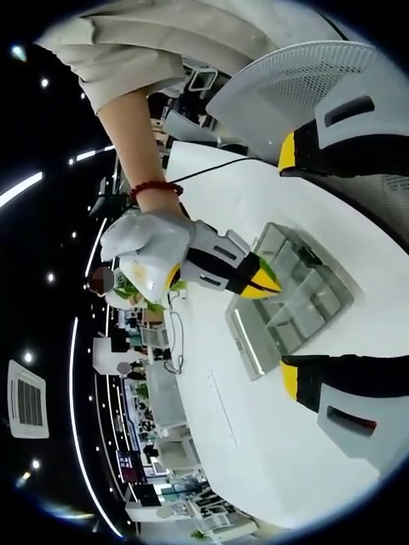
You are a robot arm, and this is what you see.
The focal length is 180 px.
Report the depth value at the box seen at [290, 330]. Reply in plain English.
Relative to the camera, the box seen at [290, 330] sits at a depth of 239 millimetres.
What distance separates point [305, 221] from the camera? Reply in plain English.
From where the picture was taken, point [305, 221] is about 231 millimetres away.
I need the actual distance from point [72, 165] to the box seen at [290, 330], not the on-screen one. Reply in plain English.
From point [72, 165] to the box seen at [290, 330] it is 5116 millimetres.
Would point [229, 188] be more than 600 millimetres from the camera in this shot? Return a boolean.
false
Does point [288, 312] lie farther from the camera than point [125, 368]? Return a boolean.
false
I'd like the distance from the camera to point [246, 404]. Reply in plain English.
Point [246, 404] lies at roughly 326 millimetres from the camera.
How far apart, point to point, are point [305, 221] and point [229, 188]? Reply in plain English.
The distance separating point [305, 221] and point [229, 188] is roughly 271 millimetres.
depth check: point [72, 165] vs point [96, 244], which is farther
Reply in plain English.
Of point [72, 165] and point [96, 244], the more distant from the viewpoint is point [96, 244].
